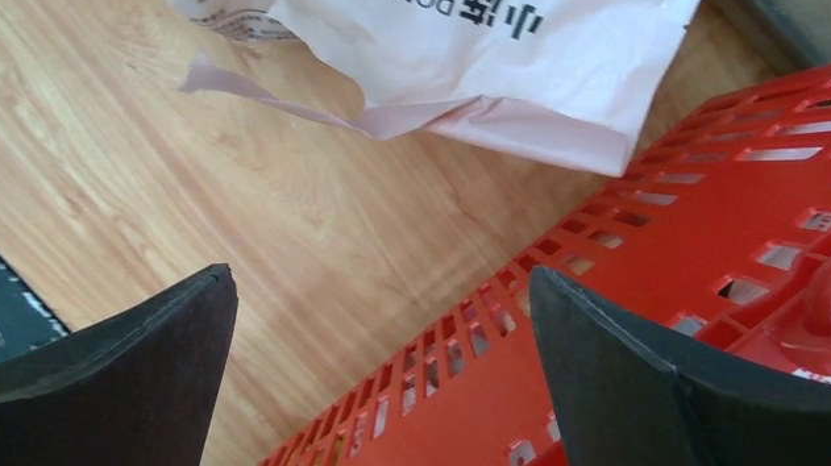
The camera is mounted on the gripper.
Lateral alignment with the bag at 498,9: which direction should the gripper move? right
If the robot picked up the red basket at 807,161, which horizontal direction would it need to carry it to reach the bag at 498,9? left
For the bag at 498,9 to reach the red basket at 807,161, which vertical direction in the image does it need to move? down
